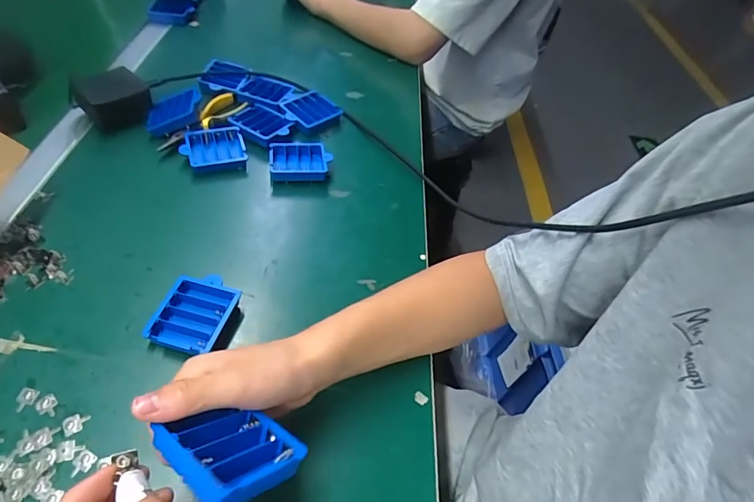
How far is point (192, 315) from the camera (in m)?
0.385
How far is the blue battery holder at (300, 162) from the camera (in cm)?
54.3
